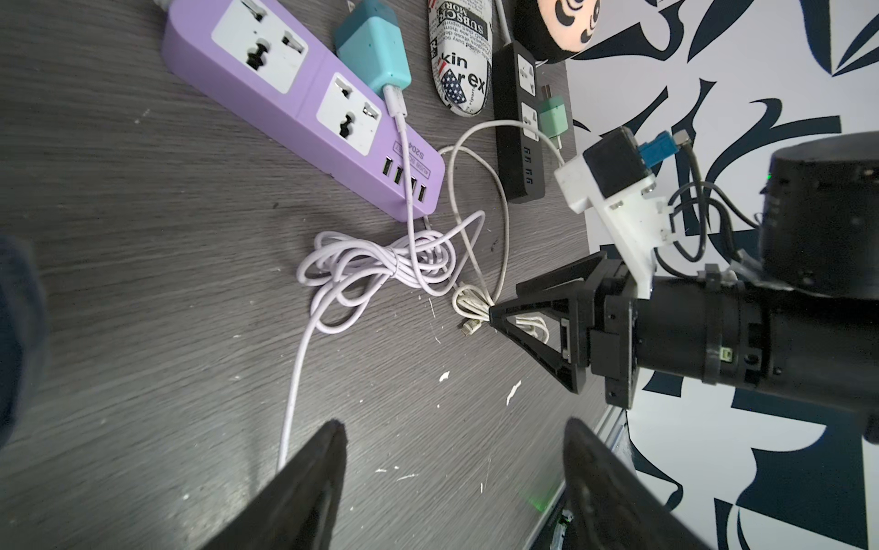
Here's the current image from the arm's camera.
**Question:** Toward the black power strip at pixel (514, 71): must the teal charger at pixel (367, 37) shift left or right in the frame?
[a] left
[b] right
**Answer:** [b] right

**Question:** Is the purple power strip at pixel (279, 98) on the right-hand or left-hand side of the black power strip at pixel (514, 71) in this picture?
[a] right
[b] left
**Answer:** [b] left

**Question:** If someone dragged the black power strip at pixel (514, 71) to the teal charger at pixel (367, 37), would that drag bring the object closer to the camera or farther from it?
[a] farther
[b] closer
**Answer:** [b] closer

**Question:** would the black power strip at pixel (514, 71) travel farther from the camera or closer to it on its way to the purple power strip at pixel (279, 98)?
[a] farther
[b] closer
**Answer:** [b] closer

